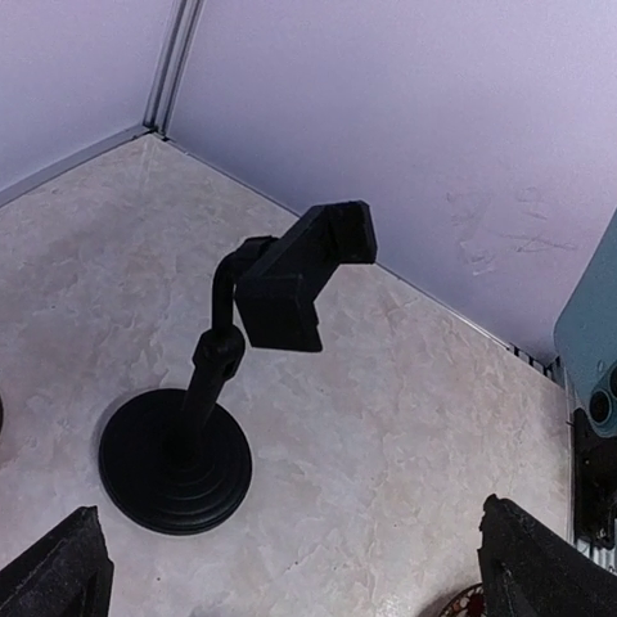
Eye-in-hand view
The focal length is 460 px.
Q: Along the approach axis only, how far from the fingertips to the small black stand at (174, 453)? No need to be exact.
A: 159 mm
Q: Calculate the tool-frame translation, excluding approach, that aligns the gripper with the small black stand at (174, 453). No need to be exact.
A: left by 78 mm / down by 131 mm
